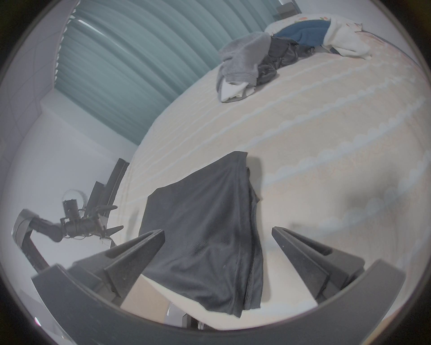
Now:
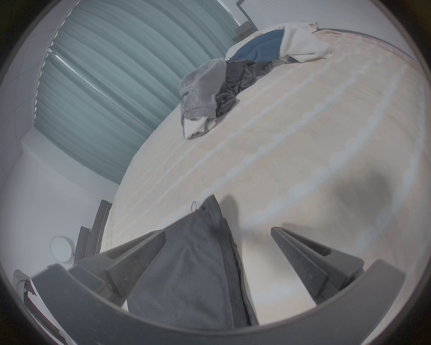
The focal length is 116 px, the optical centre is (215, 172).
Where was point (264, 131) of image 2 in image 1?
[302, 104]
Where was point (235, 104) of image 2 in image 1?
[275, 78]
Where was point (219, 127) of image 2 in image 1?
[257, 95]
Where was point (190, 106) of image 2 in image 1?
[233, 70]
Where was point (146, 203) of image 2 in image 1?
[173, 157]
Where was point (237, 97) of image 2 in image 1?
[277, 71]
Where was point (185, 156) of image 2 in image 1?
[219, 117]
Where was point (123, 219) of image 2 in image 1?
[144, 173]
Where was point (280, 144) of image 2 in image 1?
[315, 117]
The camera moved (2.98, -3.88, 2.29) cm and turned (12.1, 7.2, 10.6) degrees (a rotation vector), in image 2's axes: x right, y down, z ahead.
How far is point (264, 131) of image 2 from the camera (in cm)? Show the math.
In image 1: (302, 104)
Lens distortion: too large to triangulate
Estimated depth ≈ 17.2 cm
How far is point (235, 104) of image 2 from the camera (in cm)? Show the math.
In image 1: (275, 78)
Lens distortion: too large to triangulate
Estimated depth ≈ 27.5 cm
